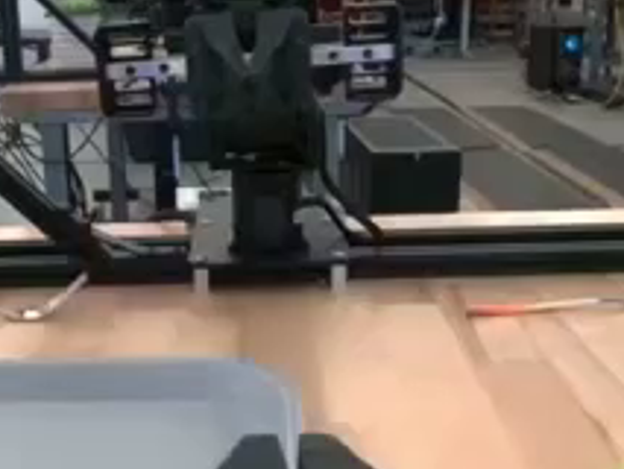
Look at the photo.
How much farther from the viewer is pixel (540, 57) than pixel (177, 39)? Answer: ~469.6 cm
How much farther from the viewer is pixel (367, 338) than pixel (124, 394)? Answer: ~9.3 cm
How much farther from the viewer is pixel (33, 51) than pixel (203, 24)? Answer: ~149.3 cm
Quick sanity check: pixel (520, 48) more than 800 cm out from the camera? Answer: no
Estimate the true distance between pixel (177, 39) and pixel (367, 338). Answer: ~23.6 cm
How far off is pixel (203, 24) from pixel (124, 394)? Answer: ~22.9 cm
